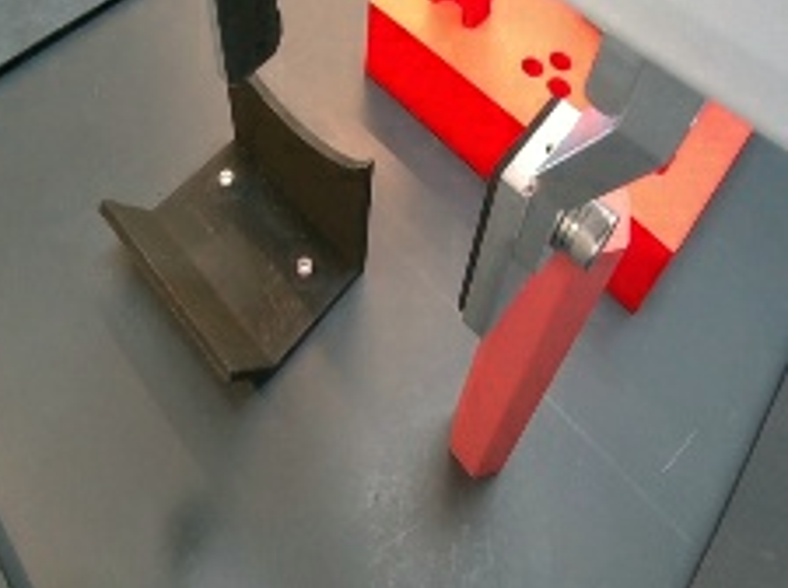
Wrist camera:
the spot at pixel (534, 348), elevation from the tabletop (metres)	0.108
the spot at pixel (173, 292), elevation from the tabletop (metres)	0.037
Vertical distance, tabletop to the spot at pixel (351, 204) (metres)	0.046
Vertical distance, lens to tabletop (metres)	0.284
